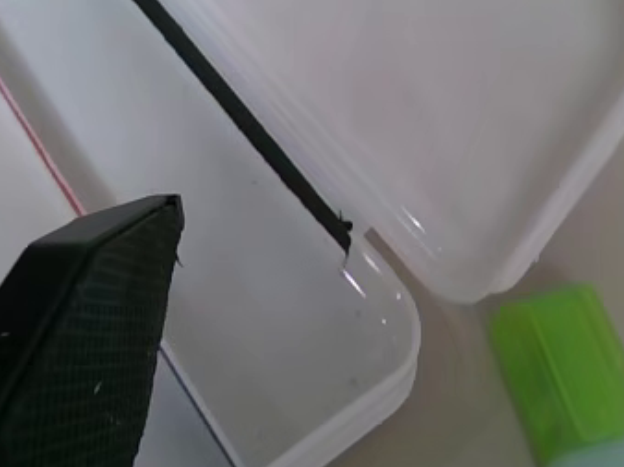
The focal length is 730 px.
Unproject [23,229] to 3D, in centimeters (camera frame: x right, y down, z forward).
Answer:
(-7.1, -0.1, 18.6)

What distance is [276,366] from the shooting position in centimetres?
16.9

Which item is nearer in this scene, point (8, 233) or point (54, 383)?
point (54, 383)

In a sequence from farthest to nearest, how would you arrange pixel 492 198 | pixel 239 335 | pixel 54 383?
pixel 239 335 → pixel 492 198 → pixel 54 383

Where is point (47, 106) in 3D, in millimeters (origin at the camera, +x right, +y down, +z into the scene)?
(-73, -36, 206)

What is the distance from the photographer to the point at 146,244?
92 mm

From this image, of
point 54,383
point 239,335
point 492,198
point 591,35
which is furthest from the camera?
point 239,335

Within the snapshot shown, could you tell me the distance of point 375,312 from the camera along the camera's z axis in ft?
0.570

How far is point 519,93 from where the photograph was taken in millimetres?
126

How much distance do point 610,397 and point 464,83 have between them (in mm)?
72

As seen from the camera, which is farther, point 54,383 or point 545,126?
point 545,126

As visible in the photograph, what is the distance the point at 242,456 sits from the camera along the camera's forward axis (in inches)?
6.26

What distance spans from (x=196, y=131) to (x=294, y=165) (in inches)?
1.49

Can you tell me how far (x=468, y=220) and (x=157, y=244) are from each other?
0.238ft

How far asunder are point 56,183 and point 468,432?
0.389 ft

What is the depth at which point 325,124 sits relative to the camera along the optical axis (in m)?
0.175

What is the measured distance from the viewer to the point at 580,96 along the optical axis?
0.382 ft

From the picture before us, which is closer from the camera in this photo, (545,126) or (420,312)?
(545,126)

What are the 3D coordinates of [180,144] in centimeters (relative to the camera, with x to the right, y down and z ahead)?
(-3.5, -2.4, 20.0)

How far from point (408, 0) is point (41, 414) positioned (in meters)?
0.105

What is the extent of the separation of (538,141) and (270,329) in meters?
0.078

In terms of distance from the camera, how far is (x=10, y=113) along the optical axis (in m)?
0.205

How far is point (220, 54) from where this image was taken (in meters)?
0.192
